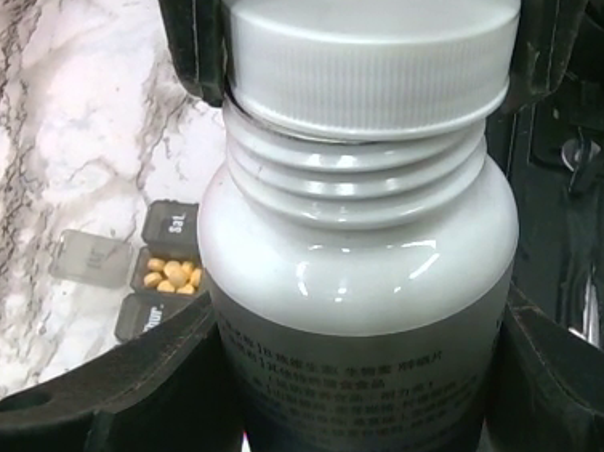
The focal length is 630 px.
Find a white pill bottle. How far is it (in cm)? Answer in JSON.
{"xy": [361, 228], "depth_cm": 7.8}
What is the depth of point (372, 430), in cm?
9.7
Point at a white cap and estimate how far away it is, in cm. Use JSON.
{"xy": [370, 37], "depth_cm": 6.6}
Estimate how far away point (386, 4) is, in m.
0.07
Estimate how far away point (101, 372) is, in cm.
8.6
